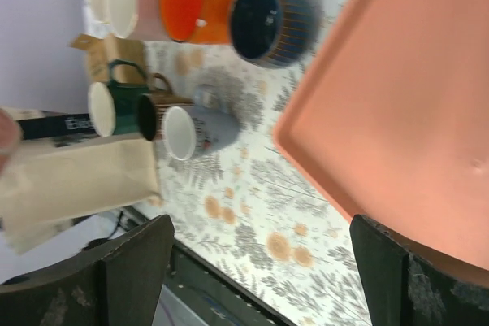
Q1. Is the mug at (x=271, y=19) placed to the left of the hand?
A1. Nope

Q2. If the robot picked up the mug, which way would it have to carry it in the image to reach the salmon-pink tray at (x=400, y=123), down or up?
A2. down

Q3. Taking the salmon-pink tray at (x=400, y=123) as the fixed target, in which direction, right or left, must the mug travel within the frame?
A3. right

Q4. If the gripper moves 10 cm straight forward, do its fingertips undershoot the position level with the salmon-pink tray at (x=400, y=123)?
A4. Yep

